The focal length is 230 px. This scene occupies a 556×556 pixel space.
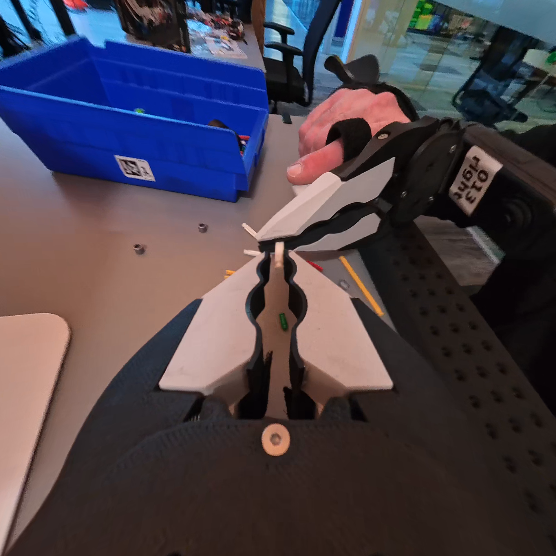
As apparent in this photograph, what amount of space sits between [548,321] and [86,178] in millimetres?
577

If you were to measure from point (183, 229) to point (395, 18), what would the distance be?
182.20 inches

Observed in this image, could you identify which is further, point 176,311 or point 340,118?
point 176,311

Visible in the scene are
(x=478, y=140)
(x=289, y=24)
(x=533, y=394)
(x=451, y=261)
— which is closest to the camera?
(x=478, y=140)

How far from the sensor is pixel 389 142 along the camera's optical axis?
139 mm

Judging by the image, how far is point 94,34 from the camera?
3.12m

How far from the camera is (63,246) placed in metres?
0.26

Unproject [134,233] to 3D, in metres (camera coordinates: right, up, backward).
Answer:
(-0.174, 0.054, -0.284)

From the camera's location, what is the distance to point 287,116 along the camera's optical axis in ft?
1.70

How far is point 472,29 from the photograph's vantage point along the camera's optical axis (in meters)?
3.77

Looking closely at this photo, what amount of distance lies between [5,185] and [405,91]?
14.341 ft

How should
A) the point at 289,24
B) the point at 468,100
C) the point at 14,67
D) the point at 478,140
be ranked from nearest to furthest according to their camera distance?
the point at 478,140 → the point at 14,67 → the point at 468,100 → the point at 289,24

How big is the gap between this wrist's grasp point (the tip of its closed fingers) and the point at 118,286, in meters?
0.19

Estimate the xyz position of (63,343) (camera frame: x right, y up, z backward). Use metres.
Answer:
(-0.186, -0.057, -0.203)

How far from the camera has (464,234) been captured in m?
1.76

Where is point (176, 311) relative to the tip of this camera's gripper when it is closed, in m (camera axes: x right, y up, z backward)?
(-0.102, -0.049, -0.083)

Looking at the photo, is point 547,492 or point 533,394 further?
point 533,394

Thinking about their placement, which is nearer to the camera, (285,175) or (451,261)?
(285,175)

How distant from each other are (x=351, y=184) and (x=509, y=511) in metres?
0.25

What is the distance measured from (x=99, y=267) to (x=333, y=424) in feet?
0.95

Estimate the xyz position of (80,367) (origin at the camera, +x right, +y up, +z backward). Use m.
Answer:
(-0.167, -0.075, -0.197)

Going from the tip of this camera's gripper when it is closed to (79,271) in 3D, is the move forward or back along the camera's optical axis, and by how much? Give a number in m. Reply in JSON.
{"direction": "forward", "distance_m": 0.095}

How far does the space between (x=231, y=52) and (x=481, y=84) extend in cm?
255.1

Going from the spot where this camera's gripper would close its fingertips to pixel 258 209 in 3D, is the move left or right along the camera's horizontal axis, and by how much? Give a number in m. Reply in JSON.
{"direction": "left", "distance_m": 0.028}

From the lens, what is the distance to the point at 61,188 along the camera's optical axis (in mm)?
312

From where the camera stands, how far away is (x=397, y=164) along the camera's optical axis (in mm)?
156

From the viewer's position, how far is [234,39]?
150.7 cm
